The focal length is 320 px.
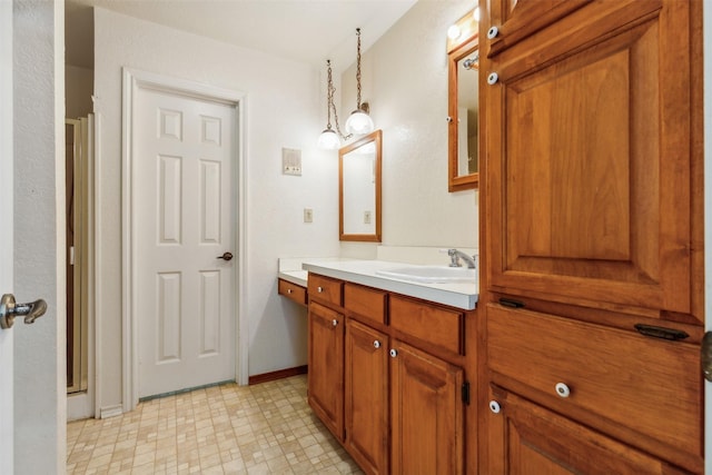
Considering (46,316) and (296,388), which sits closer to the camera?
(46,316)

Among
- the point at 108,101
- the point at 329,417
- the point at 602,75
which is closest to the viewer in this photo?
the point at 602,75

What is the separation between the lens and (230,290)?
2320 millimetres

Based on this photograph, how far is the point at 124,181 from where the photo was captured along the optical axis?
1938 mm

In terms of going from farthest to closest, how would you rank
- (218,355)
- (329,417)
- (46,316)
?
(218,355) → (329,417) → (46,316)

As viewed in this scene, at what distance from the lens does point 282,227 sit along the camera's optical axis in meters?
2.43

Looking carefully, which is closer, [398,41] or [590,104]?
[590,104]

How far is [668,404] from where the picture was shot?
53 centimetres

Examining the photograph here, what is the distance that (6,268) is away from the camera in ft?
2.23

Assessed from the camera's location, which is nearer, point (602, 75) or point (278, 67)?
point (602, 75)

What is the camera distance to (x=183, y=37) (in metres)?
2.11

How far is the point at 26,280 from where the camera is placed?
0.82 meters

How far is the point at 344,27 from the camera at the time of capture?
2.06 m

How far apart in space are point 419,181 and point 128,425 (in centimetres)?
214

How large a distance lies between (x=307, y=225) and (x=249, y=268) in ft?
1.79

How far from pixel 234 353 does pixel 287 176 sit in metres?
1.36

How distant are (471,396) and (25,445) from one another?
1.15m

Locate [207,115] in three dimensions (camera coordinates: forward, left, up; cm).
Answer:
(225, 104, 86)

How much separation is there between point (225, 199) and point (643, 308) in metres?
2.29

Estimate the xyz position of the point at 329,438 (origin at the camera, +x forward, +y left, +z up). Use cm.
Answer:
(168, 14, -105)

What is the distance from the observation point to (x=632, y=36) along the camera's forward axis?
572 mm

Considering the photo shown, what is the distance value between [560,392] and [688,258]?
0.34 meters

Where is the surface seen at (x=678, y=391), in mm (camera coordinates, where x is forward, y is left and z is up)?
(518, -519, -247)
